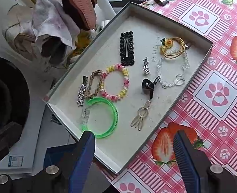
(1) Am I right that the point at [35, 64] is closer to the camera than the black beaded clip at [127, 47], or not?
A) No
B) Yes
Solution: A
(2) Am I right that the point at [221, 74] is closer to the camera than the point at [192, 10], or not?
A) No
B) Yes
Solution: B
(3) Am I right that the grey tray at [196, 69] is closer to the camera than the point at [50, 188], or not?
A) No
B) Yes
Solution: A
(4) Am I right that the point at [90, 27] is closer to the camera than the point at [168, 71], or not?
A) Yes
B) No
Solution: B
